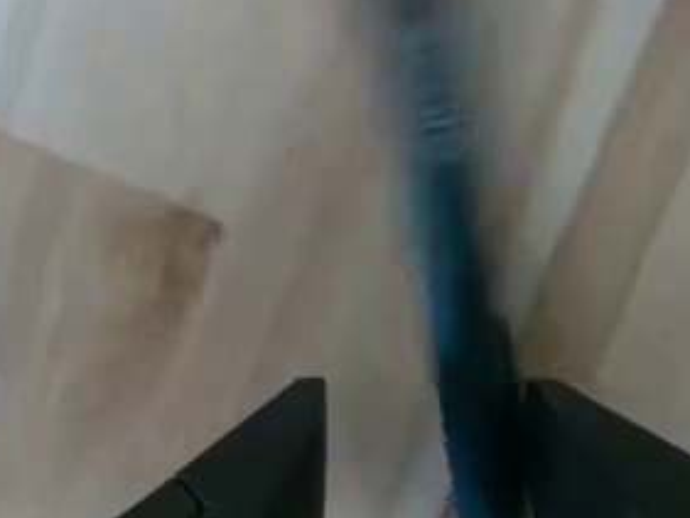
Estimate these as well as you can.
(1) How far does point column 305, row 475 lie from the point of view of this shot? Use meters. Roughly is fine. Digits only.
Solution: 0.08
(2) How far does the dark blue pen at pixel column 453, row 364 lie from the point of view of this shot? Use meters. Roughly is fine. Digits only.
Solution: 0.10
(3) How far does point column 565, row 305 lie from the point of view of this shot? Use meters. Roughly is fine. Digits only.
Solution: 0.11
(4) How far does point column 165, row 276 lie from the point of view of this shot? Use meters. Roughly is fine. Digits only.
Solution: 0.11
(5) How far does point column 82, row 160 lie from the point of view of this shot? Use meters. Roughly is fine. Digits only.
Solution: 0.11
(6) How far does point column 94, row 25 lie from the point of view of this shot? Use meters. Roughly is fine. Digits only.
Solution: 0.11
